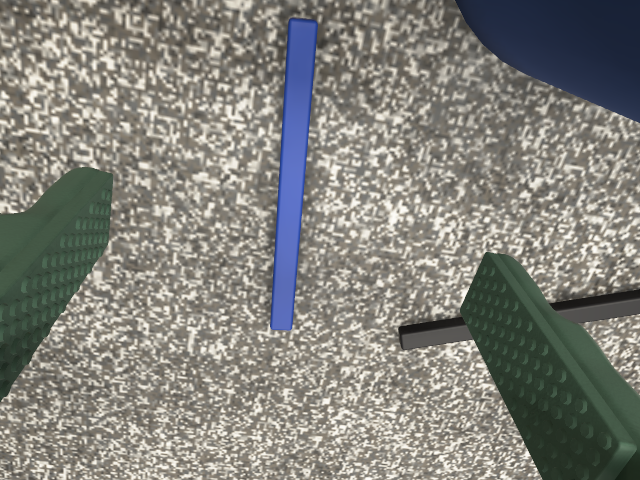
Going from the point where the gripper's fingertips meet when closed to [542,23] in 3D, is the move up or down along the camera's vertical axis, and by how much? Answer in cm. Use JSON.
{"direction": "up", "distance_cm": 7.2}

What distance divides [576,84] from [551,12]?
0.036 metres

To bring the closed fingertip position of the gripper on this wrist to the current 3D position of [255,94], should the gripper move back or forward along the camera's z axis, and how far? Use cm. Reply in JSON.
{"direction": "forward", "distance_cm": 11.6}

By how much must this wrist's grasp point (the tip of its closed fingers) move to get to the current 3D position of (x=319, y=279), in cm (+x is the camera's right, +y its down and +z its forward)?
(0.5, 2.2, 16.9)

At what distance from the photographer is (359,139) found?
0.905 feet

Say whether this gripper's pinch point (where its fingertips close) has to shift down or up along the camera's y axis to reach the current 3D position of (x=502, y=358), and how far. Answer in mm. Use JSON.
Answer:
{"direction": "down", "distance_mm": 28}

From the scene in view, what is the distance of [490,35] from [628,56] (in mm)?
112

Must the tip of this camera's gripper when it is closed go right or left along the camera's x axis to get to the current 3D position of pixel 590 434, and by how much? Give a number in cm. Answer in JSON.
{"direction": "right", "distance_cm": 5.5}

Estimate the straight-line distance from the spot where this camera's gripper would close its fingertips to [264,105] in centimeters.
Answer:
14.1

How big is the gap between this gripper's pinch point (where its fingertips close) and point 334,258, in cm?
16.4

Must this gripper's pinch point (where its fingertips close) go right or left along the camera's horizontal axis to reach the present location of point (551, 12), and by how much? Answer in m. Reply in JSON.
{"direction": "right", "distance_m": 0.074}

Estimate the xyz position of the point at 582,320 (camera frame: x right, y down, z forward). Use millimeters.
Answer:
(167, 51, 327)

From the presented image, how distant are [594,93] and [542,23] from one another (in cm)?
3.0

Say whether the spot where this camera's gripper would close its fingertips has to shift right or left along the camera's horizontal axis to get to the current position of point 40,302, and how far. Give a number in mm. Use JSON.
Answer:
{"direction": "left", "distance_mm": 48}

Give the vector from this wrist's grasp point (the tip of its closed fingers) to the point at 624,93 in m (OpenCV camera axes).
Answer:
(0.091, -0.044, -0.001)

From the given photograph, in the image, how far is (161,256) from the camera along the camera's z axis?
303mm

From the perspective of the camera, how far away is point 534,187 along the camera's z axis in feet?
0.963

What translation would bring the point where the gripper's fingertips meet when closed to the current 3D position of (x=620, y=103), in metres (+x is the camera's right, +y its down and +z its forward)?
(0.098, -0.044, 0.011)

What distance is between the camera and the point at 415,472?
40.1 cm

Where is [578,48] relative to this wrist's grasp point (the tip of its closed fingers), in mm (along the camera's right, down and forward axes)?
(81, -58, 4)
